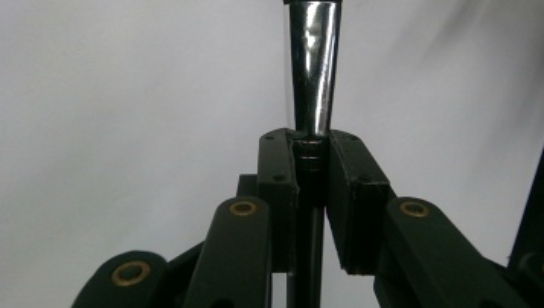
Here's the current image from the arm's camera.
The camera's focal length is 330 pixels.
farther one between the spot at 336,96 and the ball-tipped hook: Not in frame
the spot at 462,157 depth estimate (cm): 24
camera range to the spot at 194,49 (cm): 19
